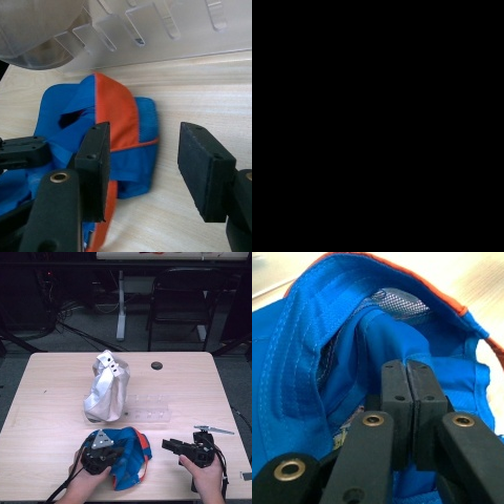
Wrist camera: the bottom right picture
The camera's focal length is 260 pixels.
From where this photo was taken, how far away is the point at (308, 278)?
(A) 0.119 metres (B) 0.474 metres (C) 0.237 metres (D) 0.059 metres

(A) 0.119 metres

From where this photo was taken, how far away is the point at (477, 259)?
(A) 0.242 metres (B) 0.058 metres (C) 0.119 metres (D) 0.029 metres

(A) 0.242 metres

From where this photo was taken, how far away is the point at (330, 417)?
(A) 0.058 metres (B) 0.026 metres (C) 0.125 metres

(C) 0.125 metres

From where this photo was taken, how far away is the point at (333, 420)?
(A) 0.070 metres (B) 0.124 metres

(B) 0.124 metres

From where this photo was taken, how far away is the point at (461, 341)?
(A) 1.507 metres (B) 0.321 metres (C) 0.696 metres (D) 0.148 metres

(D) 0.148 metres

